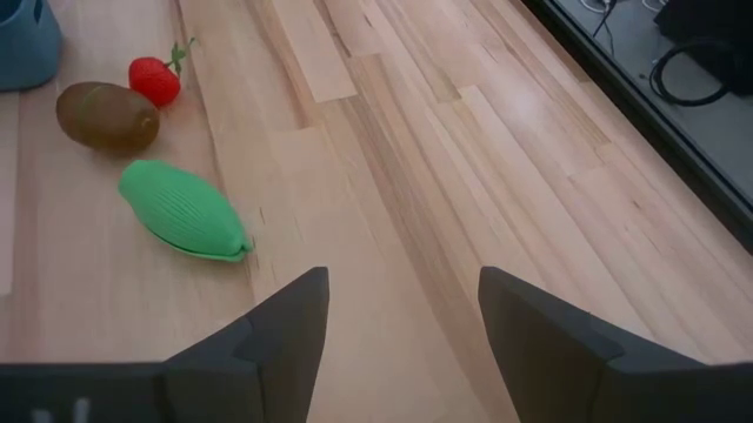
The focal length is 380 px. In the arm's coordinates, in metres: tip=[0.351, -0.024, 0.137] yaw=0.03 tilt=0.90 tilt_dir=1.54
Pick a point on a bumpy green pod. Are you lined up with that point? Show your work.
Bumpy green pod: pixel (184, 210)
Going straight down, the gripper lands at: (370, 367)
Error right in the picture ≈ -0.121 m
Error up in the picture ≈ 0.083 m
Picture right, in the arm's axes = (cos(yaw), sin(yaw)) = (cos(0.03), sin(0.03)) = (1.000, 0.030)
Picture up, in the arm's axes = (-sin(yaw), cos(yaw)) = (-0.030, 1.000)
Move = error right × picture right + error up × picture up = -0.121 × (1.000, 0.030) + 0.083 × (-0.030, 1.000) = (-0.123, 0.079) m
New position = tip + move = (0.351, -0.024) + (-0.123, 0.079) = (0.228, 0.055) m
Length of the move = √((-0.123)² + 0.079²) = 0.146 m
Lined up (within 0.02 m)? 0.146 ≥ 0.02, so no
